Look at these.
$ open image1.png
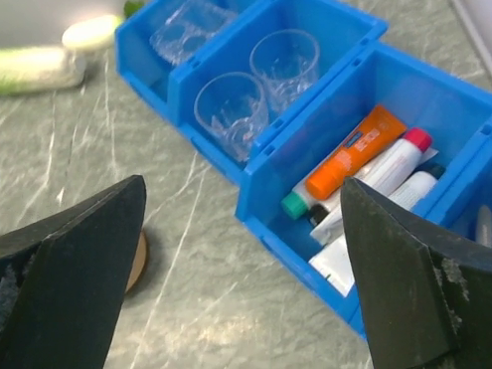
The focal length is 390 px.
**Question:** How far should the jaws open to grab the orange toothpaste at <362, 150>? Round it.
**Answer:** 3 cm

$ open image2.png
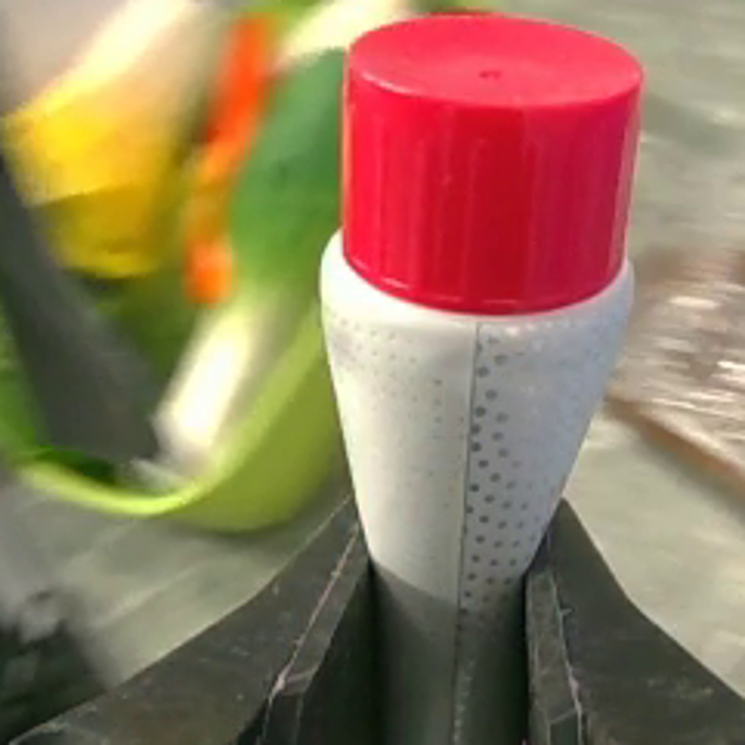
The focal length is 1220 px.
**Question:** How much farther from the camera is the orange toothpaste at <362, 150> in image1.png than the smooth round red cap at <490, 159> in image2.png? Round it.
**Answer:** 34 cm

